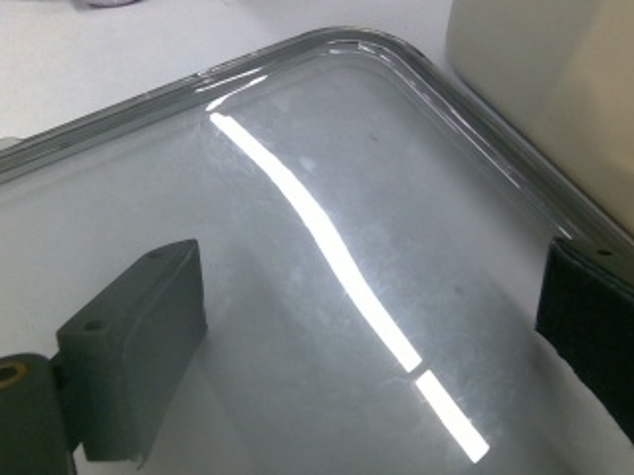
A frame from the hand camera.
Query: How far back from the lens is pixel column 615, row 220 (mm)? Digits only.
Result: 114
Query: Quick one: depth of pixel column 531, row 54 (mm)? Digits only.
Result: 113
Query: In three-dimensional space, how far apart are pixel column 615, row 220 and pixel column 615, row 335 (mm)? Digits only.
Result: 60
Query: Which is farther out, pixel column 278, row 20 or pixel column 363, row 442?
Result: pixel column 278, row 20
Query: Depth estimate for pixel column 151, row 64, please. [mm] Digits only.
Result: 152
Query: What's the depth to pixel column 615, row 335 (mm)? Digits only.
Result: 68
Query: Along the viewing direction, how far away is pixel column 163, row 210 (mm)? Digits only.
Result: 122
